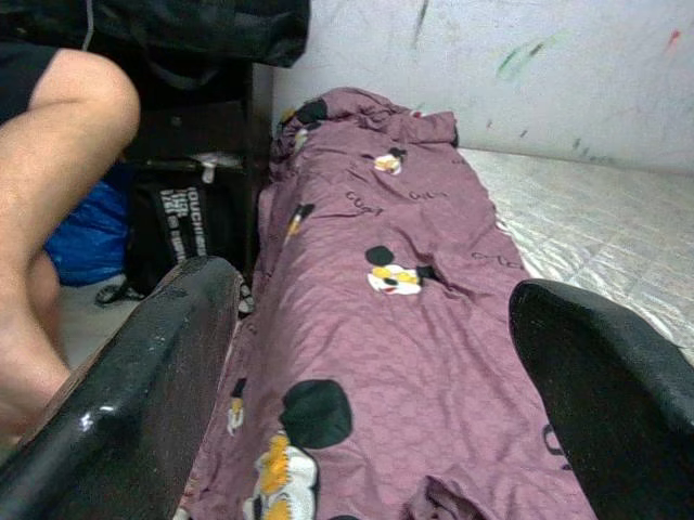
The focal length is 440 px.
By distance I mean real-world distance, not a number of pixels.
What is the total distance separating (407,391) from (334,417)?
0.328 feet

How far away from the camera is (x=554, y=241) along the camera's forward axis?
0.952 metres

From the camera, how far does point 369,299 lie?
2.231ft

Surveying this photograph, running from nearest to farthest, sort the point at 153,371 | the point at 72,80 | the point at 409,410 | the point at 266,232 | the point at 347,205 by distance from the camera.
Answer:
1. the point at 153,371
2. the point at 409,410
3. the point at 72,80
4. the point at 347,205
5. the point at 266,232

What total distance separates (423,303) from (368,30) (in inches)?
35.04

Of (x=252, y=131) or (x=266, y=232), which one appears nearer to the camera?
(x=252, y=131)

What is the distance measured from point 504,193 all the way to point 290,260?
2.090 ft

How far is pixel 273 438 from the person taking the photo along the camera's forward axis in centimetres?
51.9

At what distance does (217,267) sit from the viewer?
0.094 m

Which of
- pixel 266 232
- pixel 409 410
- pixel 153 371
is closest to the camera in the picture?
pixel 153 371

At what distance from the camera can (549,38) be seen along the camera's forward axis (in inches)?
49.49

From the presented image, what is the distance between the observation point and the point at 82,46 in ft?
2.721

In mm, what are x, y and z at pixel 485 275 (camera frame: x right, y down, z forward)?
(230, 29, 748)

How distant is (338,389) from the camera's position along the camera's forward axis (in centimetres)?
52.5

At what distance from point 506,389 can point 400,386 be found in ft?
0.443

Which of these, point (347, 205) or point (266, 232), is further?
point (266, 232)

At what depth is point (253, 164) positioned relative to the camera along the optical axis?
106.7cm

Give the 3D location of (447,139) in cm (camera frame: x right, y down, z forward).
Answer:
(27.7, -33.9, 125.1)

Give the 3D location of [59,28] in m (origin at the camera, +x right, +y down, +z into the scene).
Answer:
(-0.550, -0.436, 0.836)

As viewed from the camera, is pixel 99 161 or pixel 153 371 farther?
pixel 99 161

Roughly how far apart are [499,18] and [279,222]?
83.8 cm

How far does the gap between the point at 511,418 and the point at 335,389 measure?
21.0 centimetres

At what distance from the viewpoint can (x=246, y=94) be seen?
3.089 ft
